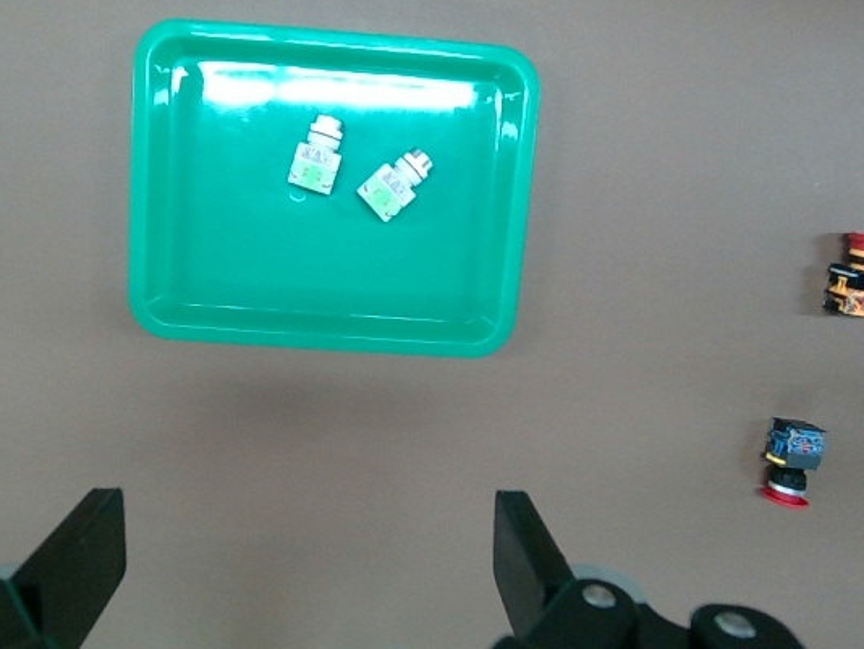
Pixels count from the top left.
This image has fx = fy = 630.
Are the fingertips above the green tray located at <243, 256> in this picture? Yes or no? no
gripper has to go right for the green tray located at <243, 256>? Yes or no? no
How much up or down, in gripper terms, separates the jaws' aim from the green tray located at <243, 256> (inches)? up by 1.5
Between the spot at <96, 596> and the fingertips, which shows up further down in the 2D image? the spot at <96, 596>
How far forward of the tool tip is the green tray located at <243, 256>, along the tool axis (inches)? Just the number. 15.7
